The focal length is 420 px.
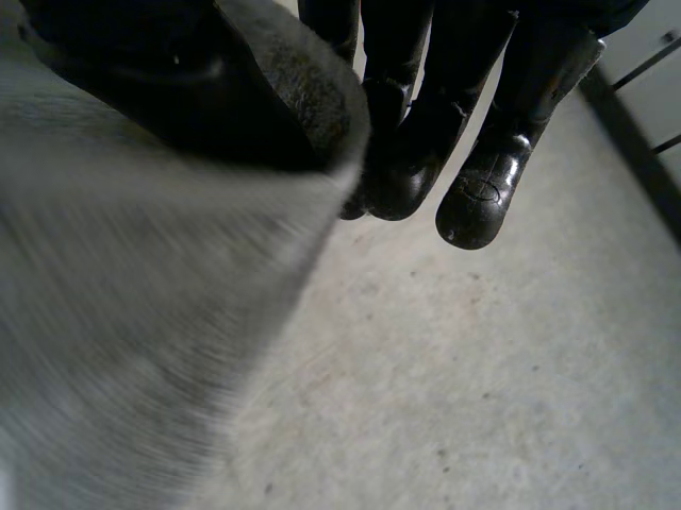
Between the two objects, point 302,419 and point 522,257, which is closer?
point 302,419

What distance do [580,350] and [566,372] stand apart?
4.7 cm

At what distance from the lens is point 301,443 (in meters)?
0.442

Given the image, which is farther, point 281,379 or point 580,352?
point 580,352

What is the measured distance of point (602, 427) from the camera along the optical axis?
59.1 centimetres

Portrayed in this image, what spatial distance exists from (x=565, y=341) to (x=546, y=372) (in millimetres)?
62

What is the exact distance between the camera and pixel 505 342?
566 millimetres

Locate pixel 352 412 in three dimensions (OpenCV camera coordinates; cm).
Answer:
(1.8, 18.1, 46.8)

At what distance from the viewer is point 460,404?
51.7cm

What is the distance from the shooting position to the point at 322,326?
479mm

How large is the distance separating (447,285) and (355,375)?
0.175 metres

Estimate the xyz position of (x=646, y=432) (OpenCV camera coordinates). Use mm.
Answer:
(461, 271, 618)

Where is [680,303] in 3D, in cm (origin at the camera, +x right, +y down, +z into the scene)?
(59.8, 9.0, 72.2)

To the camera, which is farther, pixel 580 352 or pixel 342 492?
pixel 580 352

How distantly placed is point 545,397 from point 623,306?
0.235 meters

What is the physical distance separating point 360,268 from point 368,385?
13.7 centimetres

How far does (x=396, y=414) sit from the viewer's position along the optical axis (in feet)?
1.593

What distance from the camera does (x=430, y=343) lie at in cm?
52.3

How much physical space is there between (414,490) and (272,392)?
19.9 centimetres

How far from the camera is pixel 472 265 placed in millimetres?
581

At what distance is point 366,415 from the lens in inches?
18.62
